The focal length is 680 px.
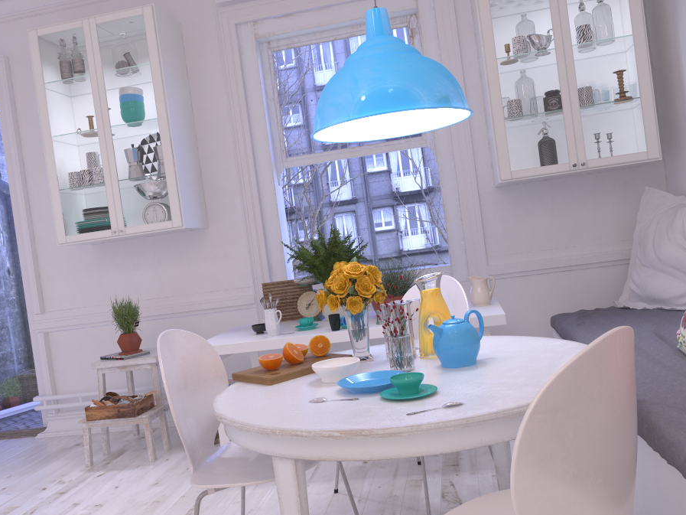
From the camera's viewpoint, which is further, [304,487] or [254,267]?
[254,267]

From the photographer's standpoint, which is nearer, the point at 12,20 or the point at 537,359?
the point at 537,359

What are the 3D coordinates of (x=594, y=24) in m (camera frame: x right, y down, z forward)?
(1.30, -1.20, 3.52)

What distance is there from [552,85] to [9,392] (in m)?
4.57

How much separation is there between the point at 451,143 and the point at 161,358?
2.68 meters

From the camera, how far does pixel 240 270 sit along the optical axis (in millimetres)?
4302

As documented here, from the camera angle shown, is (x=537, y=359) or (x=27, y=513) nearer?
(x=537, y=359)

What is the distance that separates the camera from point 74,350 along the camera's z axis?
451 centimetres

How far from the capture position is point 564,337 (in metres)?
3.42

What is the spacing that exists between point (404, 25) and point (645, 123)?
1554 millimetres

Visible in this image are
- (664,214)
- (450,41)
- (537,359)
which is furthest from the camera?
(450,41)

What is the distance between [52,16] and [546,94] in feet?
10.4

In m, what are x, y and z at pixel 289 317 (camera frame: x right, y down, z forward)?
(-0.31, 0.35, 3.95)

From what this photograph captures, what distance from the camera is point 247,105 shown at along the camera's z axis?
4283 millimetres

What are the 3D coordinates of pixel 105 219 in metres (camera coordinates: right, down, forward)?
(-1.41, -0.23, 4.01)

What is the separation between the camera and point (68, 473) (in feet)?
11.9

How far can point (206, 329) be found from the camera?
172 inches

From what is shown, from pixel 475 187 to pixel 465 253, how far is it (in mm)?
403

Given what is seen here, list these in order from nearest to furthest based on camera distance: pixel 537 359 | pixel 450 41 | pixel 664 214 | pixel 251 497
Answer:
pixel 537 359, pixel 251 497, pixel 664 214, pixel 450 41

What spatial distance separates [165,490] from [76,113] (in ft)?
7.38

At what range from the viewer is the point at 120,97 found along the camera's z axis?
396 centimetres

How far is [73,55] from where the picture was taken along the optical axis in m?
3.99

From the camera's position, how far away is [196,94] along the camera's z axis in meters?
4.30
